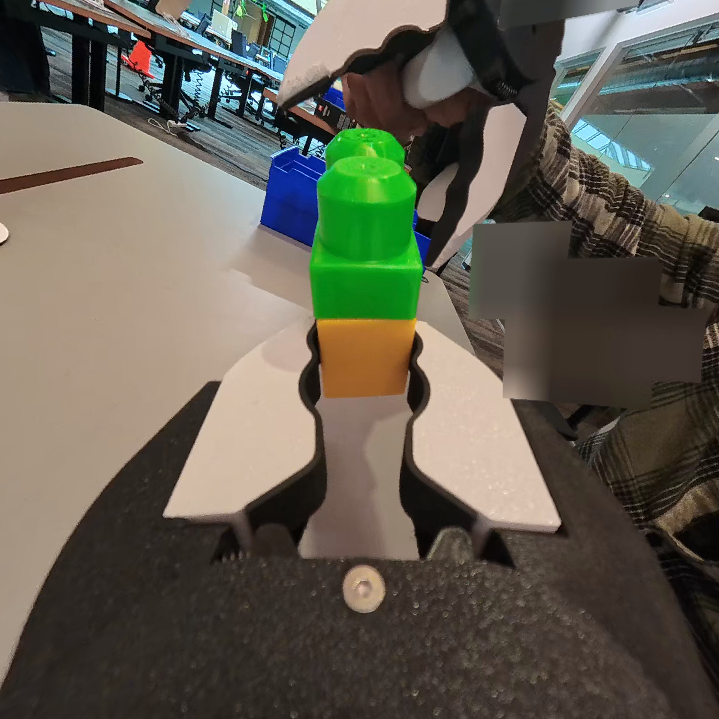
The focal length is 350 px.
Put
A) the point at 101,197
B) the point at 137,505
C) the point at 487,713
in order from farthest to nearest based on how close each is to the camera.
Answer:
the point at 101,197 > the point at 137,505 > the point at 487,713

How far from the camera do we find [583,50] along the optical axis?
11.474ft

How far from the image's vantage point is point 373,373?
12.6 cm

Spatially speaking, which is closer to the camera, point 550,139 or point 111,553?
point 111,553

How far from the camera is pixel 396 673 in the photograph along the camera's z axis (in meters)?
0.043

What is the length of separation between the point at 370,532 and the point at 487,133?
245 mm

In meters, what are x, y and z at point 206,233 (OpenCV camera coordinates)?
(-0.200, -0.167, 0.458)

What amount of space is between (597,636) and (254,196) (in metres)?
0.736

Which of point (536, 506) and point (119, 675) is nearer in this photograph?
point (119, 675)

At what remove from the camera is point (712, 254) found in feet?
1.157

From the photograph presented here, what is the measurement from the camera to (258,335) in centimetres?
34.4

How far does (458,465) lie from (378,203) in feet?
0.210

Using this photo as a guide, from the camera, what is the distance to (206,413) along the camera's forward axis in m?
0.084

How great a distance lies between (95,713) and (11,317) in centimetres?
29.6

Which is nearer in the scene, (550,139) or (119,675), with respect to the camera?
(119,675)

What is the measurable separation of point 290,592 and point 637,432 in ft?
1.410

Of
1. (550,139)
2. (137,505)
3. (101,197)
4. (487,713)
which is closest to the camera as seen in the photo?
(487,713)

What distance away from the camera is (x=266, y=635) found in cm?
4.6

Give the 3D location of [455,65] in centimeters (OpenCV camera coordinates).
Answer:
(5.0, -15.3, 17.4)

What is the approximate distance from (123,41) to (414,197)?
125.96 inches

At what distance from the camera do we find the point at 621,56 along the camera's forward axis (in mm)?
3075

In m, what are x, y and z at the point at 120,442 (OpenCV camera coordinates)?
(-0.141, 0.049, 0.211)

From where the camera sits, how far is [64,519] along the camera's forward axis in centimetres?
17.3
